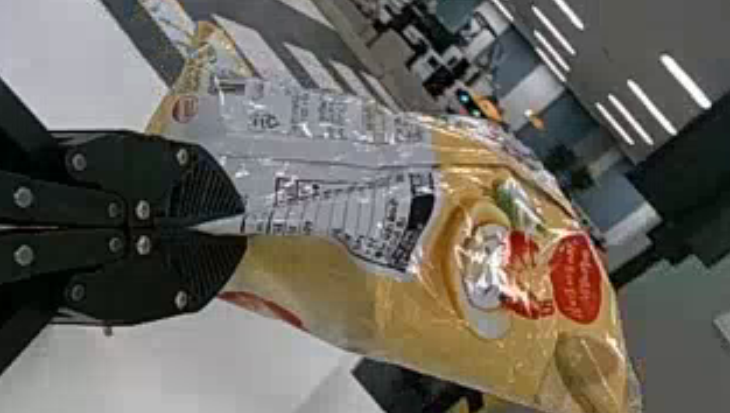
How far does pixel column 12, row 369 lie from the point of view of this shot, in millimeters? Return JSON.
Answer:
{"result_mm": 309}
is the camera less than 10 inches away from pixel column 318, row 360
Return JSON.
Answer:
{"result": false}
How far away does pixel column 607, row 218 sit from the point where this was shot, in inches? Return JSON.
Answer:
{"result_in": 448.2}
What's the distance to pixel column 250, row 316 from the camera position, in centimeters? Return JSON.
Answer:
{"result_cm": 49.5}
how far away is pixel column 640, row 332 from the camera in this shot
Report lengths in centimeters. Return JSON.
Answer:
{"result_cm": 192.5}
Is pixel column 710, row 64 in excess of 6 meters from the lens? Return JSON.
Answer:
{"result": false}
